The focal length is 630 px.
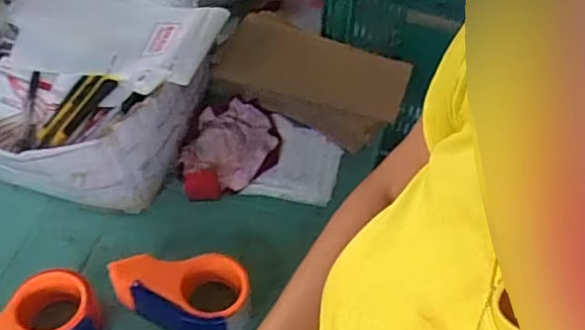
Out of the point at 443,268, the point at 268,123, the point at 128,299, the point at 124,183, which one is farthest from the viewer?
the point at 268,123

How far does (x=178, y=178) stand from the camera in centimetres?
86.8

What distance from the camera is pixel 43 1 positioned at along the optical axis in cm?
86.9

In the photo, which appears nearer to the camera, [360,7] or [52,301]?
[52,301]

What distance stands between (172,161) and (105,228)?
0.126 m

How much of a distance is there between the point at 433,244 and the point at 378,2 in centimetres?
64.3

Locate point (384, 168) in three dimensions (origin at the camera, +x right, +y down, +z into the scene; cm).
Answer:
(7.3, 0.2, 49.6)

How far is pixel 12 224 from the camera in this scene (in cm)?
81.6

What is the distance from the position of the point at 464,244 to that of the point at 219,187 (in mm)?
599

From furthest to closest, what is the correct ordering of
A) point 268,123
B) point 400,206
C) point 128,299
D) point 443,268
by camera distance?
point 268,123
point 128,299
point 400,206
point 443,268

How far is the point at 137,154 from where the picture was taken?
774 millimetres

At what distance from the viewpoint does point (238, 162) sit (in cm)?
86.3

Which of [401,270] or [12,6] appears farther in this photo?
[12,6]

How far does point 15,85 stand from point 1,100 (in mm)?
27

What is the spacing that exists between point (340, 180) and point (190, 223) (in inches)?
8.32

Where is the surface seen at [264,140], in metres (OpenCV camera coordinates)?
(-0.039, -0.034, 0.889)

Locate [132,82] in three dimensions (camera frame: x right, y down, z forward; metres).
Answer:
(-0.198, -0.103, 0.776)

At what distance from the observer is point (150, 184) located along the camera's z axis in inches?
32.74

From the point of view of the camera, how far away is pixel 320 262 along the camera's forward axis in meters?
0.505

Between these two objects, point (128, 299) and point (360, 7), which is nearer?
point (128, 299)

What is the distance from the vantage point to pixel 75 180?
757 mm

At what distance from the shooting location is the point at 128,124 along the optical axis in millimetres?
732

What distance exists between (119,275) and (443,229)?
497 mm
